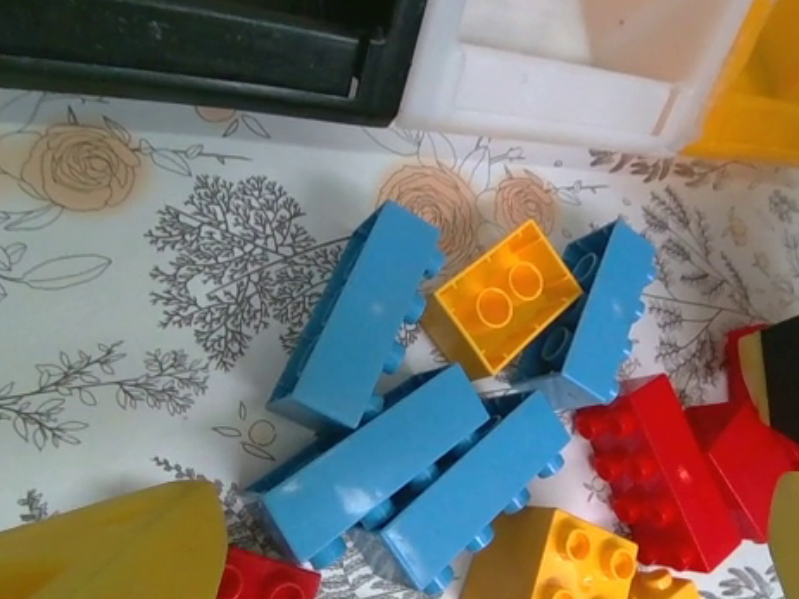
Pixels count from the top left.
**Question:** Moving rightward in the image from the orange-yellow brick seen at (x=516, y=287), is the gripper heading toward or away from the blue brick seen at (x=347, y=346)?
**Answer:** away from

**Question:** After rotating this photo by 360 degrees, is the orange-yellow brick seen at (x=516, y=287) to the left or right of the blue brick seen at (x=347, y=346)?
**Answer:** right

